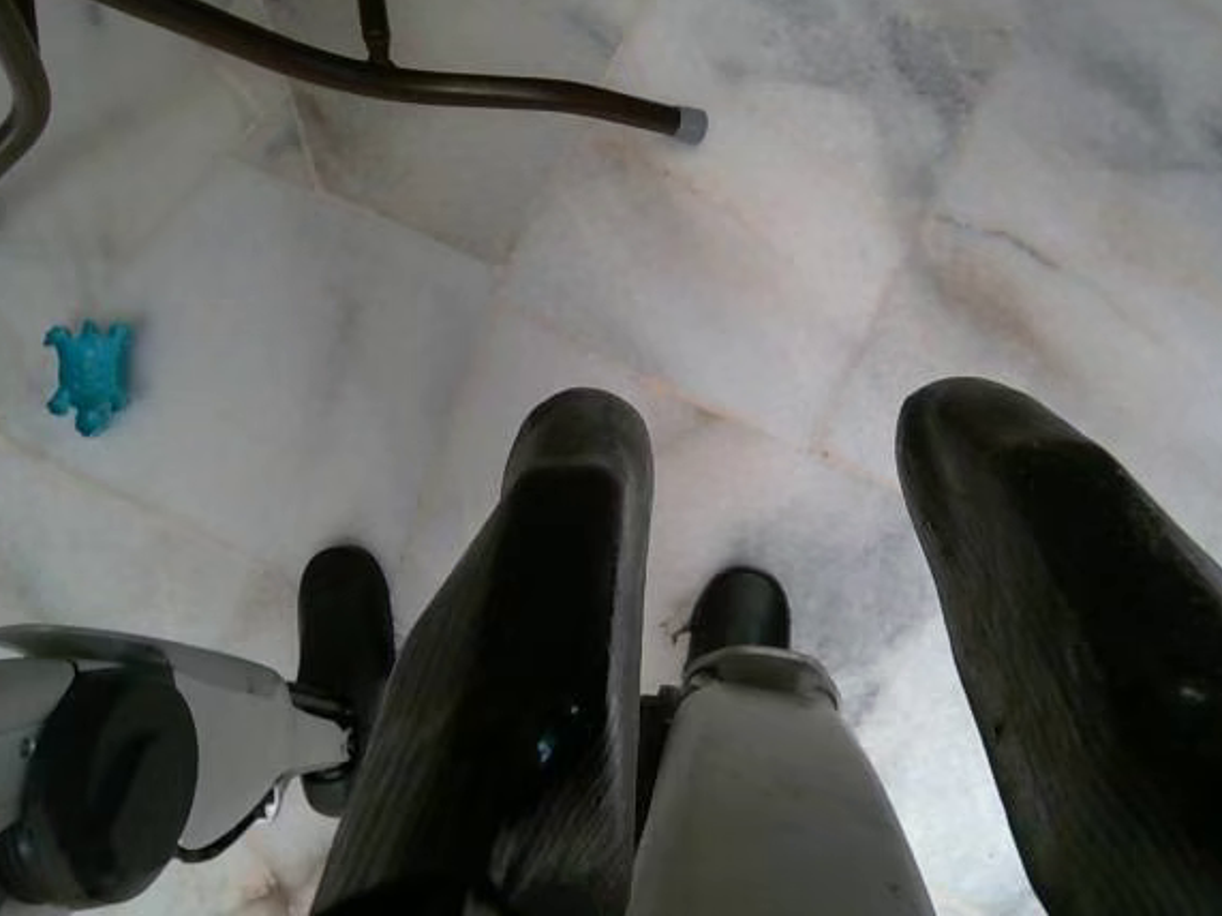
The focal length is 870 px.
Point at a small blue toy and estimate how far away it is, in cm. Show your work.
Location: (86, 375)
Endpoints: (89, 319), (89, 435)
Apparent span = 435 - 319 = 116 px
Real span: about 8.9 cm
Distance from the camera = focal length * real span / apparent span = 870 * 8.9 / 116 = 66.8 cm
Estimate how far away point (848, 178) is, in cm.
64.7
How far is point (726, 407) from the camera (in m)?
0.637
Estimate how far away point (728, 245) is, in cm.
64.9
